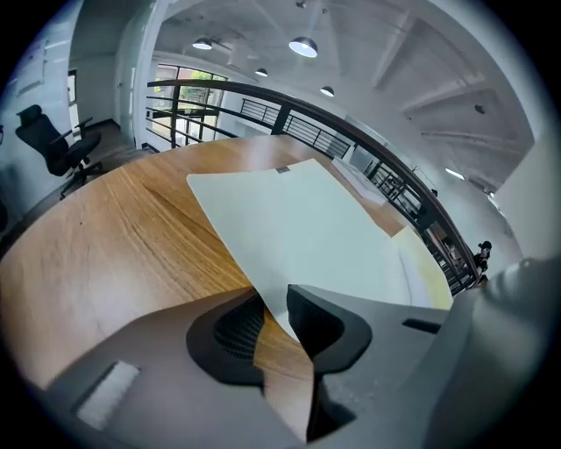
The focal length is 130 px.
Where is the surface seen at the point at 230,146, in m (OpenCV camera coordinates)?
(-0.117, -0.185, 0.291)

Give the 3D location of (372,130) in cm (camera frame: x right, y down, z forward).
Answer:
(405.2, -397.8, 434.7)

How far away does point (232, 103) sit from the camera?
494.4 centimetres

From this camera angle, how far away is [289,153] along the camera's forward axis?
42.2 centimetres

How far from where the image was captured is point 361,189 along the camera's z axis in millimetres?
433

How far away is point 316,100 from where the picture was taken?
4.366 m

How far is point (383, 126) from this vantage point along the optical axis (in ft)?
13.051

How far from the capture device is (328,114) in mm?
630

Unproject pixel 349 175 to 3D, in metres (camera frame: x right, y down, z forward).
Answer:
(0.287, -0.187, 0.484)

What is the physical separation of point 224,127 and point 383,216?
7.687 m

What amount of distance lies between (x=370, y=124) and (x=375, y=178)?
2.405 m

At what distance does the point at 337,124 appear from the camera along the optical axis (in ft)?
2.083

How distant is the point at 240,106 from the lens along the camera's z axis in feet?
17.089

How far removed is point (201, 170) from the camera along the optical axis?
0.197 metres
